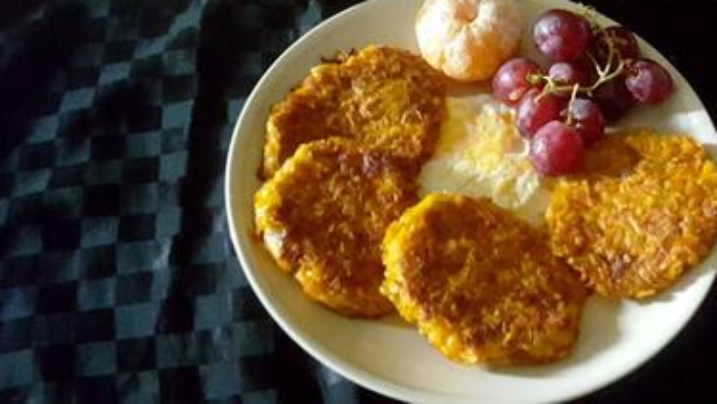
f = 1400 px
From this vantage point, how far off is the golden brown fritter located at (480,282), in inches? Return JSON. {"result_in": 25.2}
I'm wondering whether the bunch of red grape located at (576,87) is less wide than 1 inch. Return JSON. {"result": false}
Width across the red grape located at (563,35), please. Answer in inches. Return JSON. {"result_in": 1.0}
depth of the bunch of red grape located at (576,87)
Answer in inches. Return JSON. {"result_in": 26.9}
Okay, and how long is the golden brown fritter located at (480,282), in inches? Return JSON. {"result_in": 3.9}
